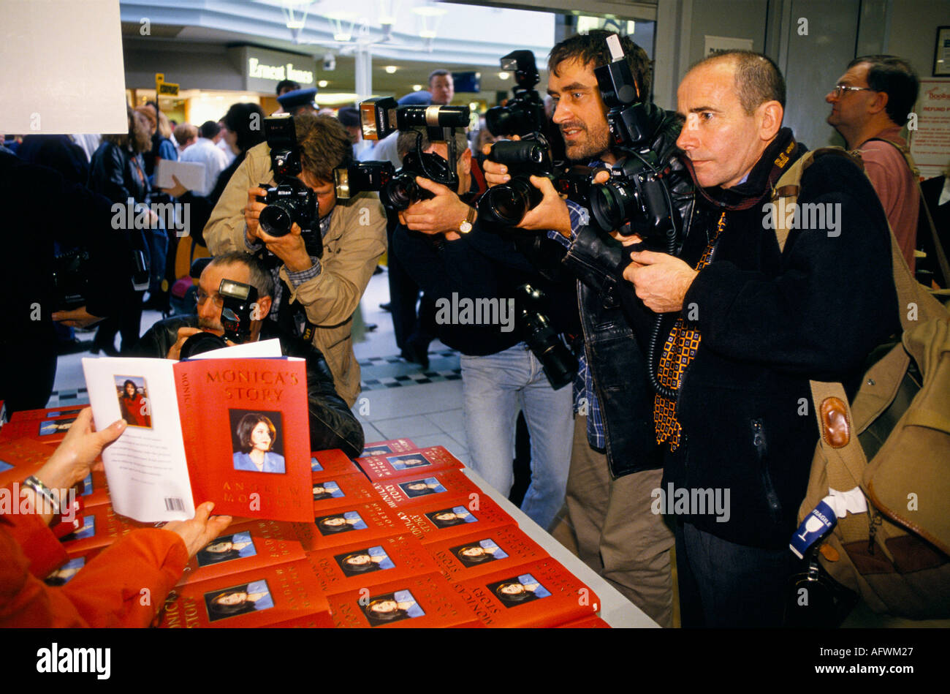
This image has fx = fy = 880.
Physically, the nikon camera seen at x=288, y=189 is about 0.33 meters in length.
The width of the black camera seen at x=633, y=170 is 0.14 meters.
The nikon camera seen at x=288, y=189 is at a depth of 1.99 meters.
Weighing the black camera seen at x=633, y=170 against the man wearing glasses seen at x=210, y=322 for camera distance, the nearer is the black camera.
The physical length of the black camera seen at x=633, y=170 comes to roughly 0.41 meters.
